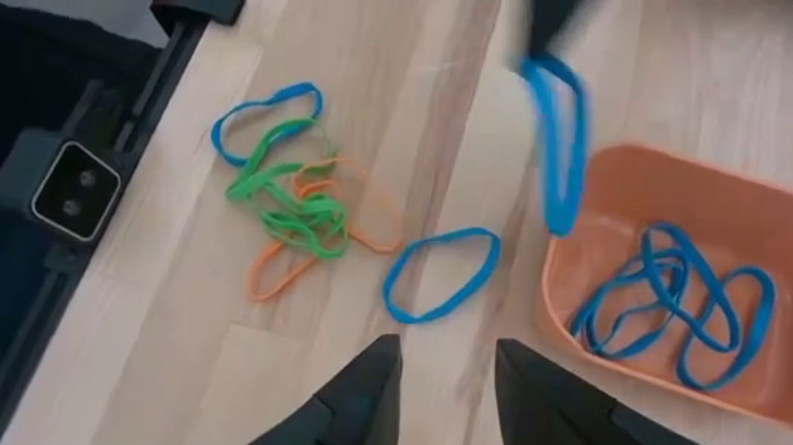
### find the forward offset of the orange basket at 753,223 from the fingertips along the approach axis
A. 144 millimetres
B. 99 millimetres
A.

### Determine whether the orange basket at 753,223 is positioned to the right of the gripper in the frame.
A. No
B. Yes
B.

